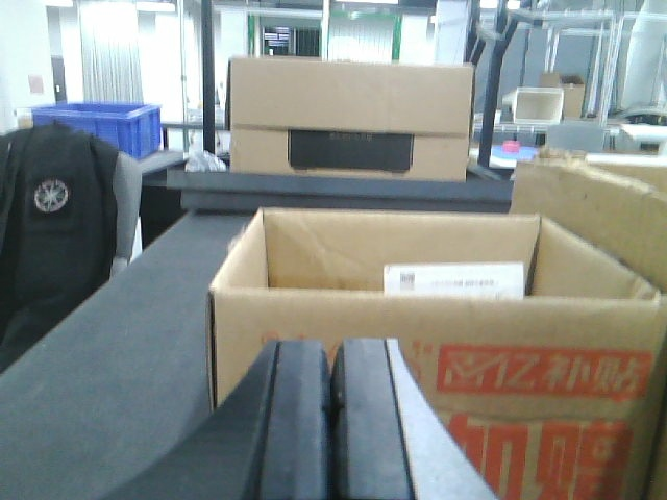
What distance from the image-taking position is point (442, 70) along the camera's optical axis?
101.1cm

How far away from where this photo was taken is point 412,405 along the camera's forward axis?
0.268 feet

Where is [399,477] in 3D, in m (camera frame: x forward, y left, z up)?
(0.066, -0.010, -0.032)

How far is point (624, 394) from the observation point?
23.6cm

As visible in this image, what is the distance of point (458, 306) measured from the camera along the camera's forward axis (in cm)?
22.9

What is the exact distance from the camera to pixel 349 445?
7.2 centimetres

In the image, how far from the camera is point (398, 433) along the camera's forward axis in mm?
74

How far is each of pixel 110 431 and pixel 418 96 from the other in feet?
2.742

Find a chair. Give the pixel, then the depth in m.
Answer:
(52,230), 1.149 m

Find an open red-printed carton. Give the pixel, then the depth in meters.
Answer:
[417,302], 0.230 meters

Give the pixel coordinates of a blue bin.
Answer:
(99, 124)

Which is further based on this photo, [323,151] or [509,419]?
[323,151]

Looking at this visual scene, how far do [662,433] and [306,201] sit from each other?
802 mm

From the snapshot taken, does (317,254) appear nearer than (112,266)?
Yes

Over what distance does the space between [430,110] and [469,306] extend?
87.0cm

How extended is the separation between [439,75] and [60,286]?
0.928 m

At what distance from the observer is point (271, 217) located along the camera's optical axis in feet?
1.202

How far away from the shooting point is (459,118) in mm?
1045

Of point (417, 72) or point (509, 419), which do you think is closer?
point (509, 419)

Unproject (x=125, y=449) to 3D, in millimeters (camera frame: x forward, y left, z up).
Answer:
(372, 140, -160)
